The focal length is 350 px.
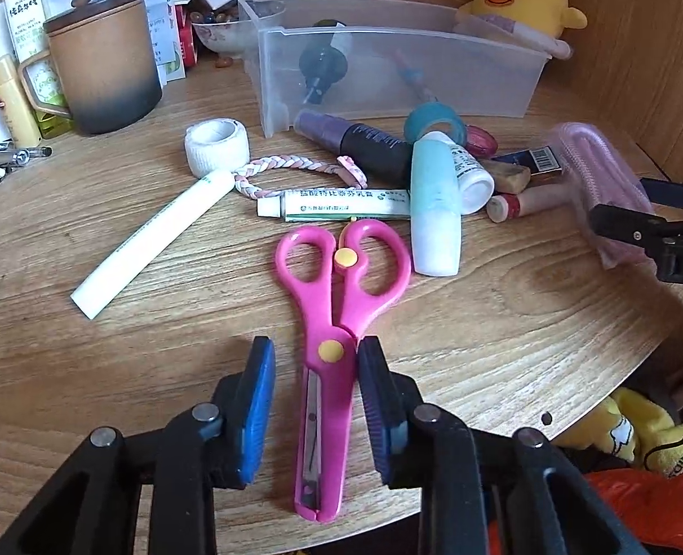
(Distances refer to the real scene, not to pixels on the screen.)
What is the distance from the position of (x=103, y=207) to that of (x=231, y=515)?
182 mm

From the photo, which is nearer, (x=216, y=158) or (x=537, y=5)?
(x=216, y=158)

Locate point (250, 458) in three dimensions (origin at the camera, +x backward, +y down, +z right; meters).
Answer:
(-0.068, 0.041, -0.020)

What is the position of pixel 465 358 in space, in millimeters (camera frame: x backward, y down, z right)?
(-135, 34, 51)

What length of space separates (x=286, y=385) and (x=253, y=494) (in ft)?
0.141

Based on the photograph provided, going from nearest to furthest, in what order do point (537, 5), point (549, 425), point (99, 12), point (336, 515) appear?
point (336, 515) → point (549, 425) → point (99, 12) → point (537, 5)

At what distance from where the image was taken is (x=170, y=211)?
0.153m

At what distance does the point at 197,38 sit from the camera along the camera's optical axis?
0.977ft

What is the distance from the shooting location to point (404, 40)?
7.42 inches

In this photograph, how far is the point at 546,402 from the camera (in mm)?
123

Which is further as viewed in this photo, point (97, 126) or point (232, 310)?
point (97, 126)

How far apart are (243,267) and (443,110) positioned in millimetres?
152

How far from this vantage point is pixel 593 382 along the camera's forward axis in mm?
128

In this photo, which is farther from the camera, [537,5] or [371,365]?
[537,5]

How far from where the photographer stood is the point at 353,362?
124 mm

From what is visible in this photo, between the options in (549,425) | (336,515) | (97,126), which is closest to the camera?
(336,515)

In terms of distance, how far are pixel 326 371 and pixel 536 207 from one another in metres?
0.158

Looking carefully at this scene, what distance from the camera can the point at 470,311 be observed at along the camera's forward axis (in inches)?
5.85

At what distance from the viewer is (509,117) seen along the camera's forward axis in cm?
27.8

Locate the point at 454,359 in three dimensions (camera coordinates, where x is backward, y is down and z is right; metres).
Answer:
(-0.134, 0.034, 0.046)

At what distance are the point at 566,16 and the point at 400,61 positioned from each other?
0.319 m

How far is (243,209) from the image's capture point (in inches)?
6.93

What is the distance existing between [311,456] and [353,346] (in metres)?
0.044
